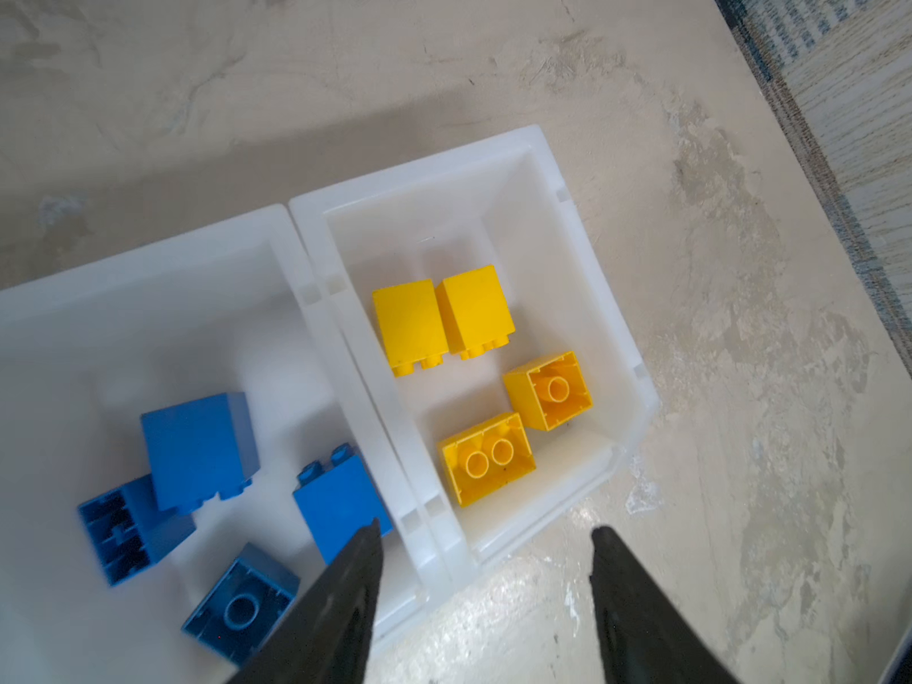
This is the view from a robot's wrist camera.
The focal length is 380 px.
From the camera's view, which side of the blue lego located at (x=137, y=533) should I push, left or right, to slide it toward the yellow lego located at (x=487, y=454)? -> left
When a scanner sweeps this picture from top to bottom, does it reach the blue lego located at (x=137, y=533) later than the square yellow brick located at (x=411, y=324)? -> yes
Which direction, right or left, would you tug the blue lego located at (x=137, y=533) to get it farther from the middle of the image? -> left
